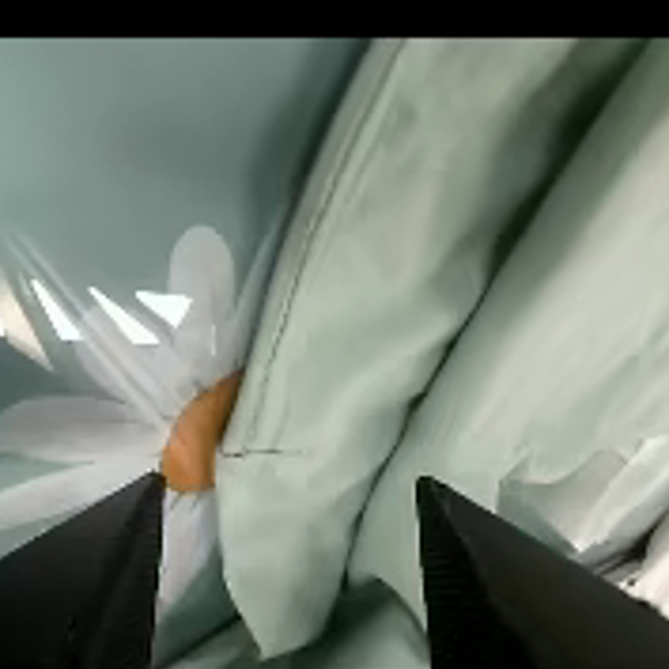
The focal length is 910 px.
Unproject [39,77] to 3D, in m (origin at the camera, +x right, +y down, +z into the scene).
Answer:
(-0.038, -0.033, 0.117)

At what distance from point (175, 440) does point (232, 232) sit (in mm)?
48

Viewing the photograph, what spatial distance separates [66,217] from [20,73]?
0.024 meters

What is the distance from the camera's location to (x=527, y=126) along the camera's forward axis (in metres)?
0.203

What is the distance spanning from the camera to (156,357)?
0.542ft

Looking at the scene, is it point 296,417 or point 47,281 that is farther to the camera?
point 296,417

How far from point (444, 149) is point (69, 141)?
3.35 inches

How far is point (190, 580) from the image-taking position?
0.755ft

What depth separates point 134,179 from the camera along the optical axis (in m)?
0.138

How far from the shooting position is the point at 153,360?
6.48 inches

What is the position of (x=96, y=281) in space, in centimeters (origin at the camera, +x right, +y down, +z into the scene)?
(-3.8, -0.9, 14.5)

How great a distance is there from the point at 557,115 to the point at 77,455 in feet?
0.422

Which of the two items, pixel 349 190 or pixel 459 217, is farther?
pixel 459 217

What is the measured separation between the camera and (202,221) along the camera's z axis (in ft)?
0.502

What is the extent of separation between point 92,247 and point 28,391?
2.8 centimetres

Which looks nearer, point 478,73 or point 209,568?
point 478,73

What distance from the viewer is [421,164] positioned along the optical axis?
0.184 m

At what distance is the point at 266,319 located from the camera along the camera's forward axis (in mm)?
179

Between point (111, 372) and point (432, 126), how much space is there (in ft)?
0.254

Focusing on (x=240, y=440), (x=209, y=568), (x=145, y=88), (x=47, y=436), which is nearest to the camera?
(x=145, y=88)

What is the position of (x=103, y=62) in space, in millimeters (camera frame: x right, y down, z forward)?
(-31, -36, 122)

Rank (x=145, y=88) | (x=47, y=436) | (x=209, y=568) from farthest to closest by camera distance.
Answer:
(x=209, y=568) → (x=47, y=436) → (x=145, y=88)

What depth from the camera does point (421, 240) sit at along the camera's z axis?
202 millimetres
